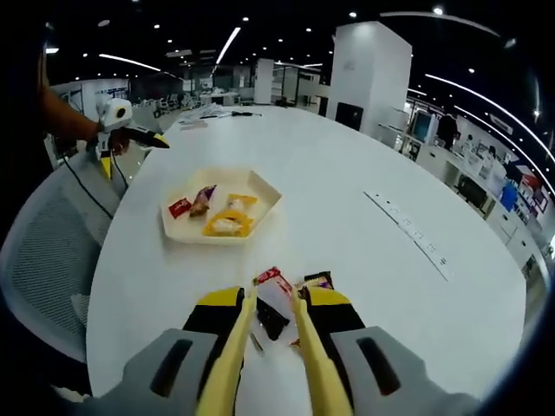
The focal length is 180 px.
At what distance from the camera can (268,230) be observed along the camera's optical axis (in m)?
0.290

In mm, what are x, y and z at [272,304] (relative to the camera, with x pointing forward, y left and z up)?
(179, 2, -103)

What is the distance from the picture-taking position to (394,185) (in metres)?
0.474

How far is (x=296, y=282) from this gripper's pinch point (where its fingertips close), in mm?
101

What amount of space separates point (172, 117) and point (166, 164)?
20.148 feet

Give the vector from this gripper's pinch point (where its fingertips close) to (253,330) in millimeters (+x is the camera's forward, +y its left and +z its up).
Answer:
(37, 34, -76)

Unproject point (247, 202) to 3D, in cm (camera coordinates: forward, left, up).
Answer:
(31.2, 4.6, 1.1)

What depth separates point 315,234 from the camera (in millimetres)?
292

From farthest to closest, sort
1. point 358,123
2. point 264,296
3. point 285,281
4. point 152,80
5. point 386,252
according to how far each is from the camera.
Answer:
1. point 152,80
2. point 358,123
3. point 386,252
4. point 285,281
5. point 264,296

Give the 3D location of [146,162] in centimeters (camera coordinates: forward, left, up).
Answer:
(47.9, 41.6, 15.2)

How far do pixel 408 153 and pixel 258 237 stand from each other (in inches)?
136.67

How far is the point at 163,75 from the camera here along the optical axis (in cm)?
447.9

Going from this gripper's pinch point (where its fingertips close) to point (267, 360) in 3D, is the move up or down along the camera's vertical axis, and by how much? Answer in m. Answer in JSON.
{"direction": "down", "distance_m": 0.098}

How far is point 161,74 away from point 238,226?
769.8 centimetres

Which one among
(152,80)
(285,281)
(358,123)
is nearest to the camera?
(285,281)

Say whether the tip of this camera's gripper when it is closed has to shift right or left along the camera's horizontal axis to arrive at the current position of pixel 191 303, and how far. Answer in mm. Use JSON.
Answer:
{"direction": "left", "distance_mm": 110}

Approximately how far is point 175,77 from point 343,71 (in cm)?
594.5

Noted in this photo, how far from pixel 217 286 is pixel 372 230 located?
0.280m

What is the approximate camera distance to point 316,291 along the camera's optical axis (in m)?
0.094

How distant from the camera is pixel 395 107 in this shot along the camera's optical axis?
2.295 metres

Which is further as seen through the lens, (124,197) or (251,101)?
(251,101)

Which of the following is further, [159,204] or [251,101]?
[251,101]

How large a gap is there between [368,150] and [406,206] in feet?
1.481

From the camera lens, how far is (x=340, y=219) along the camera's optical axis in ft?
1.072

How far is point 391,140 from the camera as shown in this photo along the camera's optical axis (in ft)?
8.790

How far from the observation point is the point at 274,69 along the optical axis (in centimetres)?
534.4

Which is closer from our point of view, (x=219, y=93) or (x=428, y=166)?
(x=428, y=166)
